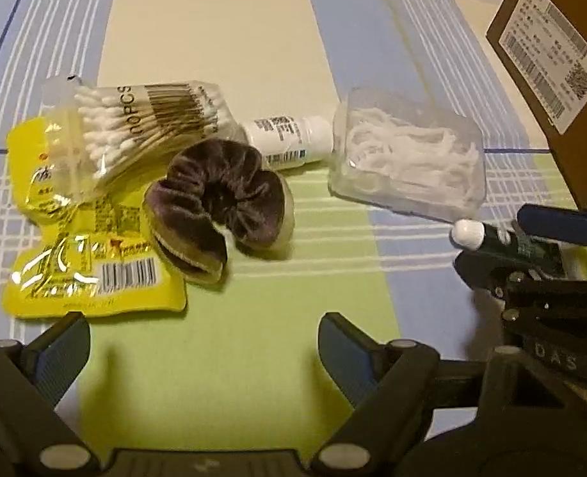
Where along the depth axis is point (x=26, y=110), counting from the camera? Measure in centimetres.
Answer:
22.9
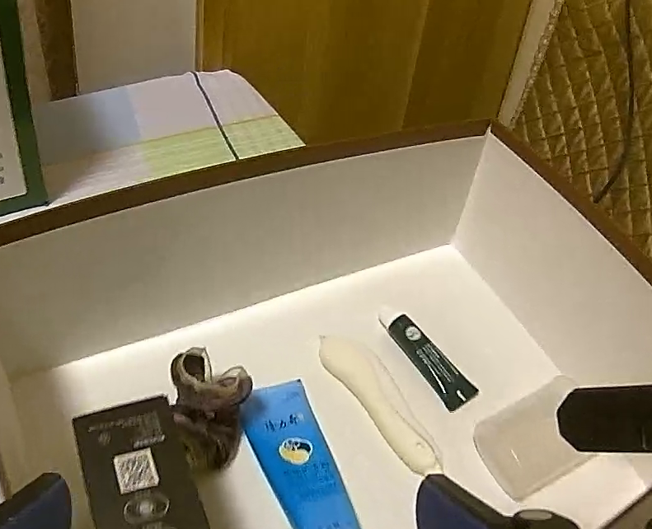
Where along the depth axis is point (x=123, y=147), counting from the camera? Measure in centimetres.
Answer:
51.8
